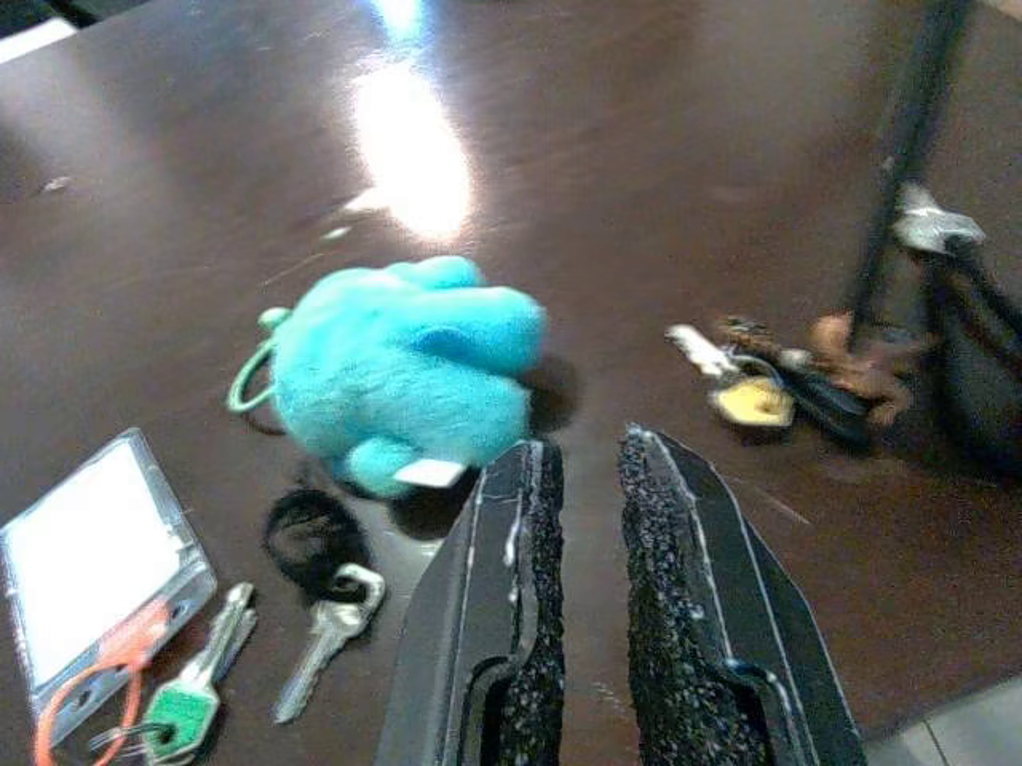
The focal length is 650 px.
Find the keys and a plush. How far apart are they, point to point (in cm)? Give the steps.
Keys: pixel (772, 383), depth: about 20.2 cm
Plush: pixel (408, 372), depth: about 19.7 cm
Offset in the image plane: about 11.2 cm
Depth offset = 20.2 - 19.7 = 0.5 cm
Total distance = sqrt(offset in the image plane^2 + depth offset^2) = sqrt(11.2^2 + 0.5^2) = 11.2 cm
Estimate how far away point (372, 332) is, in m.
0.205
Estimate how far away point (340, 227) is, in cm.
31.1
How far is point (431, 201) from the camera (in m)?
0.311
